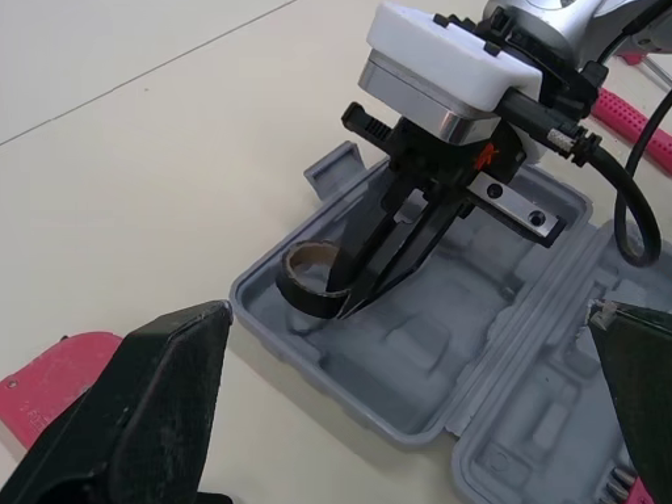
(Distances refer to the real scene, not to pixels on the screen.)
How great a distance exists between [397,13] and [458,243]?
0.509 feet

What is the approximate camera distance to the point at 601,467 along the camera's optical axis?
0.723 ft

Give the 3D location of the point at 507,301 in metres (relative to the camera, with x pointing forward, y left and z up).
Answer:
(0.274, -0.094, -0.027)

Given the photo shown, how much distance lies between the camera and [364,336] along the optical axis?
255mm

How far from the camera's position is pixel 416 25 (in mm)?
163

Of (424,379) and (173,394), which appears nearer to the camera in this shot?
(173,394)

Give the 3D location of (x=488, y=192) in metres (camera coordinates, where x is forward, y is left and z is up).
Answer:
(0.213, -0.064, 0.025)

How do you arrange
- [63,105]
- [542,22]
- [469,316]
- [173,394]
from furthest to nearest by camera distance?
[63,105]
[469,316]
[542,22]
[173,394]

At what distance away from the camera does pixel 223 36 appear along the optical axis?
1.391ft

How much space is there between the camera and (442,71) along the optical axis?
0.530 ft

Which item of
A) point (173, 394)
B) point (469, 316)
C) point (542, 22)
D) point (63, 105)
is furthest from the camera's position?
point (63, 105)

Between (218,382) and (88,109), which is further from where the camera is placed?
(88,109)

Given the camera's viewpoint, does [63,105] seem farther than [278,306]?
Yes

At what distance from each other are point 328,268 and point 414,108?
0.112m

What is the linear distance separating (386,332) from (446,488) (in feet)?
0.253

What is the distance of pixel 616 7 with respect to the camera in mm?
197

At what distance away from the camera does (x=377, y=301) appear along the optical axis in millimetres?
267

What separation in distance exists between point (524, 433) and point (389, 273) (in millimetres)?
96

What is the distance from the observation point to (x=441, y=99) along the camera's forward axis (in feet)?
0.543

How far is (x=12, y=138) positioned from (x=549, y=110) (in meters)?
0.325

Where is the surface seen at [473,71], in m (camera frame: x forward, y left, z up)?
(0.158, -0.043, 0.056)

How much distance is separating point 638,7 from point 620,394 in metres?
0.180

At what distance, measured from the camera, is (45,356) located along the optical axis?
0.217m
